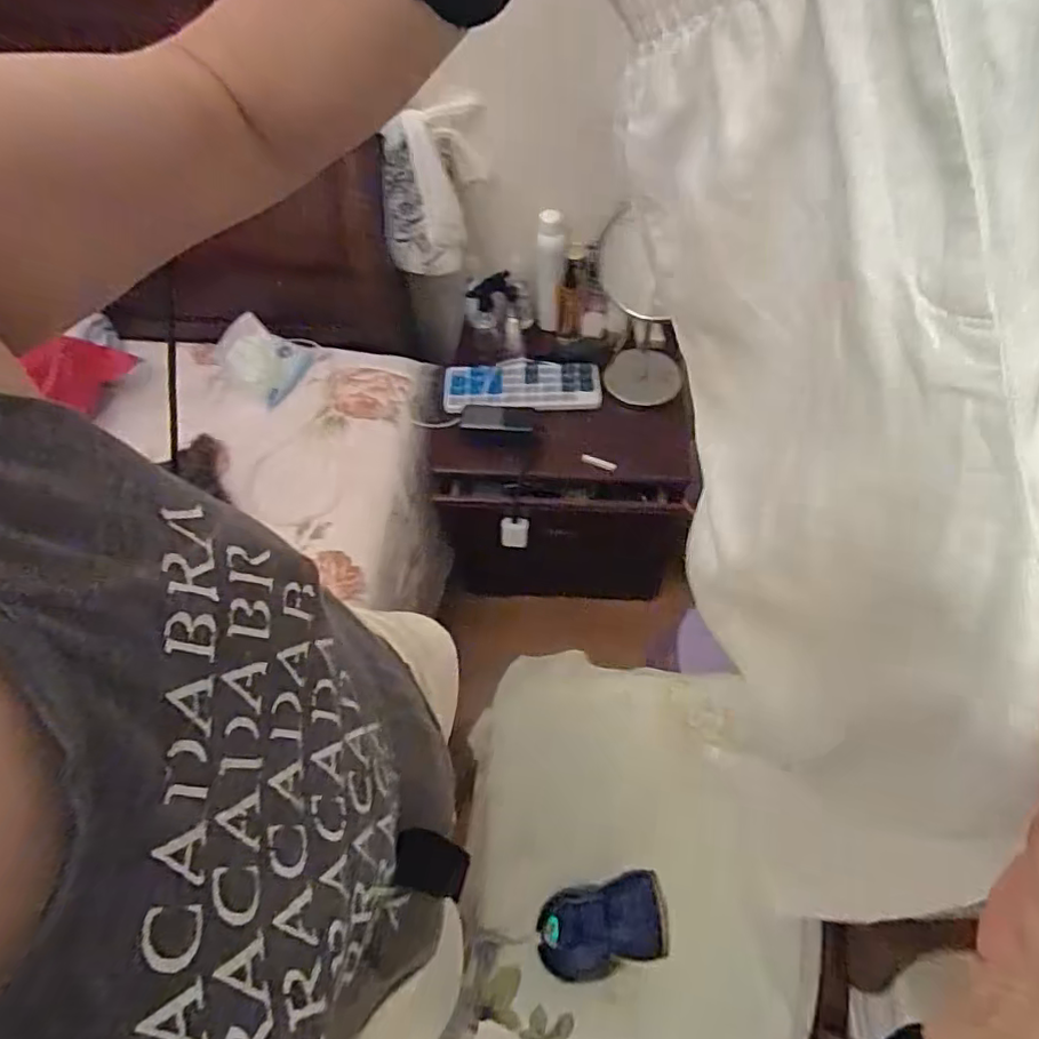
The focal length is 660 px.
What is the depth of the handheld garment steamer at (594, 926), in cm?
66.8
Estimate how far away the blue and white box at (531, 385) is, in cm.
123.3
